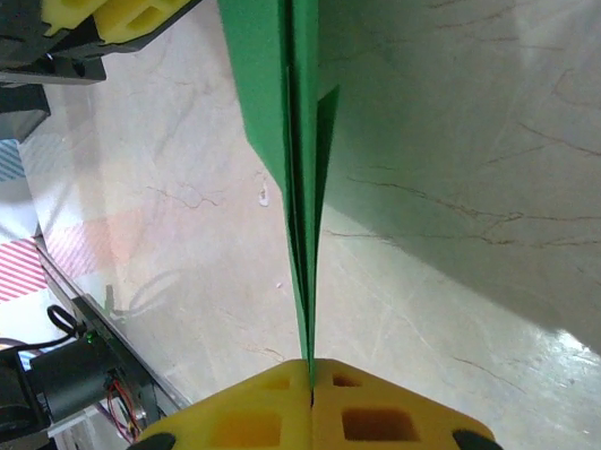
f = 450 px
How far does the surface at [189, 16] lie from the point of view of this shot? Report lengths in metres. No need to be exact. Depth: 0.17 m.
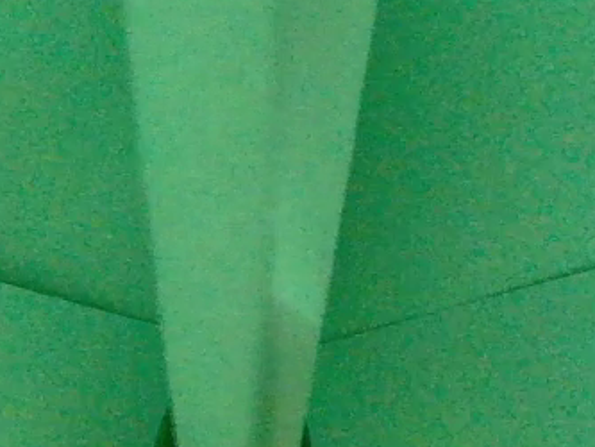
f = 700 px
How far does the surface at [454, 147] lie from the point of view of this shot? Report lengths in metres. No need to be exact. Depth: 0.09 m.
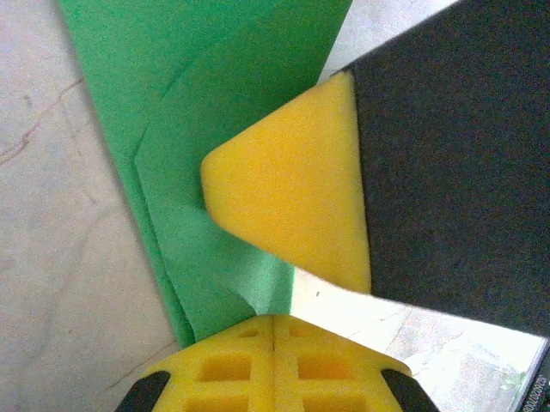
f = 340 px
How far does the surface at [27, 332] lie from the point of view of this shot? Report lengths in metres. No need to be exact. Depth: 0.06 m.
